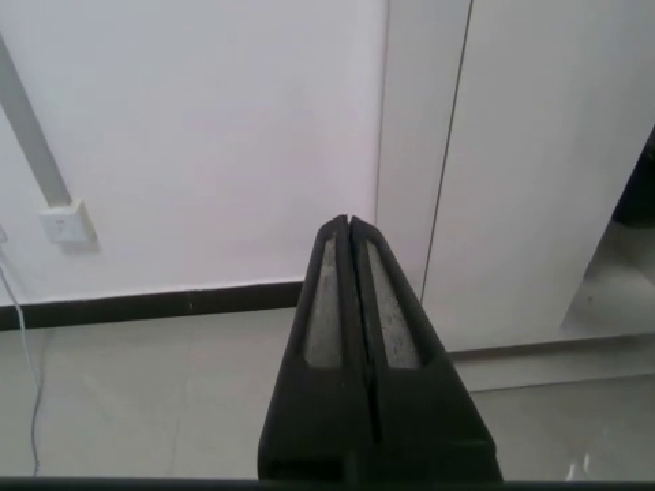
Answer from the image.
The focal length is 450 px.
Find the distance between pixel (573, 75) and the camera.
1. 37.1 cm 2. 62.1 cm
Answer:
1
Give the range difference of pixel (534, 273) relative to pixel (532, 158).
1. 5.0 cm 2. 9.8 cm 3. 37.7 cm 4. 19.2 cm
Answer:
2
How far do you reckon pixel (532, 158) is from pixel (62, 359)?
1. 71.6 cm 2. 20.1 cm 3. 37.9 cm
Answer:
1
Say the depth of pixel (119, 168).
1. 31.3 cm 2. 205.2 cm 3. 58.6 cm 4. 109.6 cm
Answer:
3
From where this photo was taken, how far away is pixel (62, 210)?
1. 198.8 cm 2. 58.9 cm 3. 88.3 cm 4. 132.5 cm
Answer:
2
how far pixel (573, 75) from pixel (501, 343)
1. 34.8 cm 2. 17.3 cm 3. 69.7 cm 4. 8.6 cm
Answer:
1
